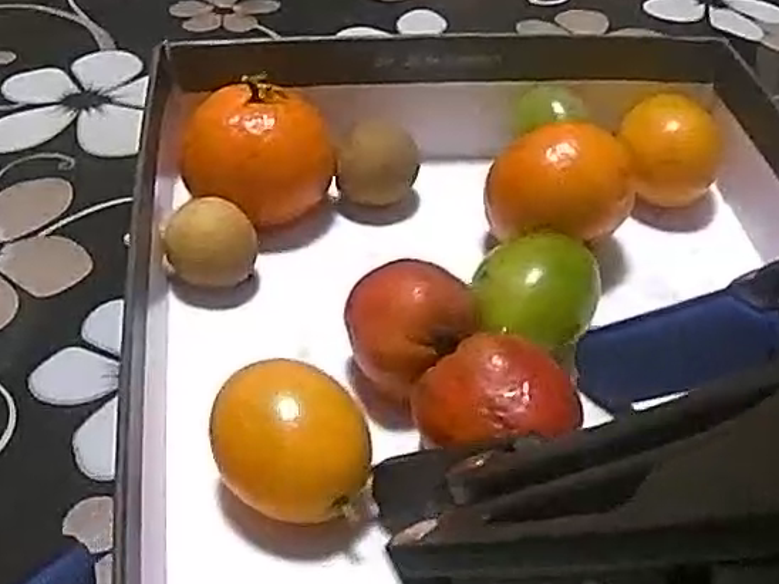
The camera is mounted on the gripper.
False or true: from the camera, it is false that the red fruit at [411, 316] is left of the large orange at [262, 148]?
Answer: true
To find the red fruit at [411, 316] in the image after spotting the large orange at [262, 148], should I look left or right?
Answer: right
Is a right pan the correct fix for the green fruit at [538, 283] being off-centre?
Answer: yes
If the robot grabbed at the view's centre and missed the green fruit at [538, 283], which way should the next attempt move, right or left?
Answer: right
